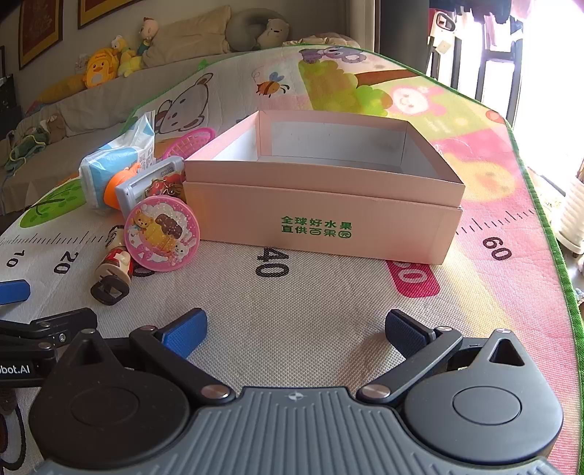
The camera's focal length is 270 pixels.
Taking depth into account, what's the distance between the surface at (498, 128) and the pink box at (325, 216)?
0.386 m.
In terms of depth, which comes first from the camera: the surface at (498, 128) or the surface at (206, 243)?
The surface at (206, 243).
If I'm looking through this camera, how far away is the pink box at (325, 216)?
0.179 m.
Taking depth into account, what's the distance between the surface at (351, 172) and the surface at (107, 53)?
1.859 m.
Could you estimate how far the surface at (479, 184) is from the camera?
0.273 m.
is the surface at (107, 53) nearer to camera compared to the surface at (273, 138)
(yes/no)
No.
